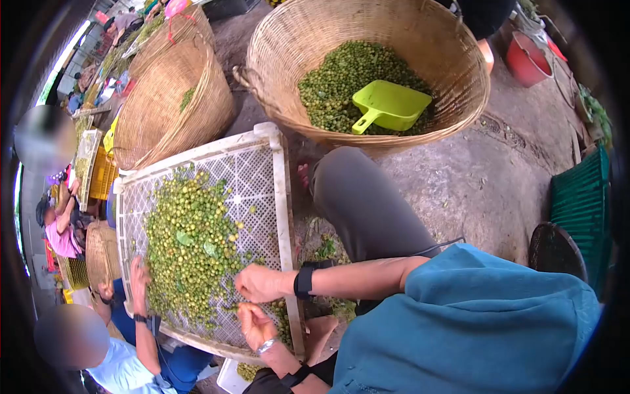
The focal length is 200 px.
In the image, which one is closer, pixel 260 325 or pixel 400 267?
pixel 400 267

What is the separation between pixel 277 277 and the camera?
1.052 ft

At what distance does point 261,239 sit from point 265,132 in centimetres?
24.2

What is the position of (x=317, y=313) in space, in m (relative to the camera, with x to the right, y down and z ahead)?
(0.007, 0.446, 0.671)

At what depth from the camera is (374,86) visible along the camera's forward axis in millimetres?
649

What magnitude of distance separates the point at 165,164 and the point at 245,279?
46.4 centimetres

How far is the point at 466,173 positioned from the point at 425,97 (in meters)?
0.343

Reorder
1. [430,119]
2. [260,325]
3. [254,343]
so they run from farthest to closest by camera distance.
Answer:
[430,119] > [260,325] > [254,343]

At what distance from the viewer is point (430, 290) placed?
0.507 feet

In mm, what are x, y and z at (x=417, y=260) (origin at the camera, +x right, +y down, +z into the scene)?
(148, 95, 257)

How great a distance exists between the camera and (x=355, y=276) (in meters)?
0.282

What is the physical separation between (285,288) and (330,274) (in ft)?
0.261

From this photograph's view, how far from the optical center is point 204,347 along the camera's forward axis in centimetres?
39.1

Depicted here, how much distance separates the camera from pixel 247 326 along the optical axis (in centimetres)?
31.6

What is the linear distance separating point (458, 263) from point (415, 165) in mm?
583

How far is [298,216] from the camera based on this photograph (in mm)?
767

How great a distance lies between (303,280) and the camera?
0.298 meters

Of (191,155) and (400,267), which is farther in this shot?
(191,155)

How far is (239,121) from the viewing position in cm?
86.5

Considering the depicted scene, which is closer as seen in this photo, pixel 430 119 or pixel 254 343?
pixel 254 343

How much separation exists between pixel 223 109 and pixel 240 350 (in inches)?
32.41

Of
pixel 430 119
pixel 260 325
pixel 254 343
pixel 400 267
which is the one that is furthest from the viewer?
pixel 430 119

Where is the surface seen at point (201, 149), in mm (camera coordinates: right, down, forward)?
(-309, -124, 474)
